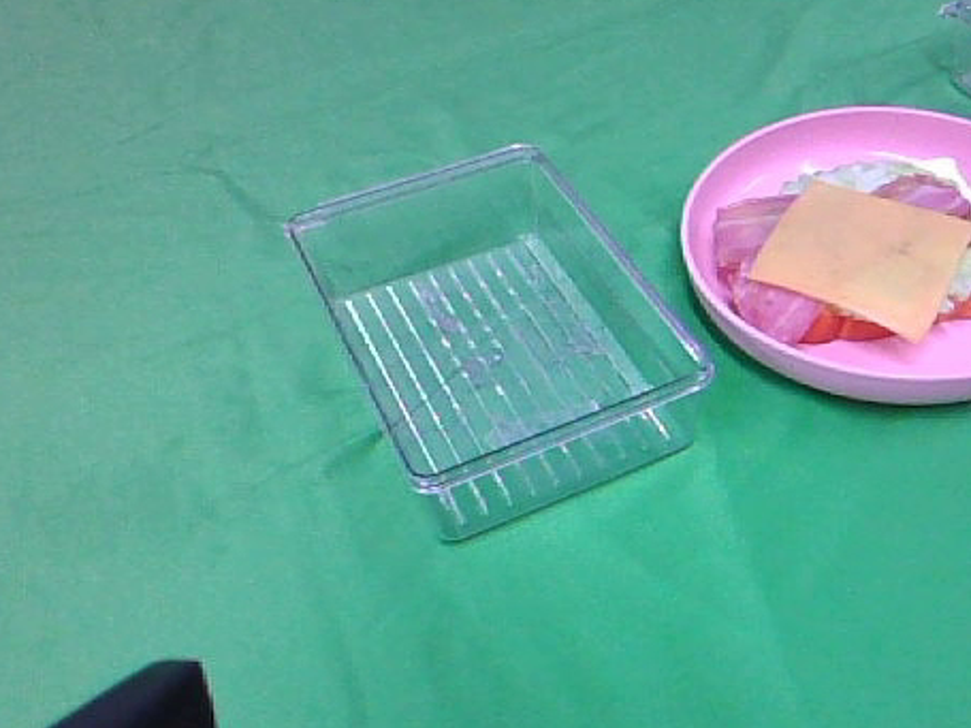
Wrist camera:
<question>Any idea how wide the cheese @ x=865, y=252 is in millimeters? Answer in JSON.</question>
<answer>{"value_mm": 86}</answer>
<question>Depth of the cheese @ x=865, y=252 from the viewer in millimeters? Answer in JSON.</question>
<answer>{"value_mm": 506}</answer>
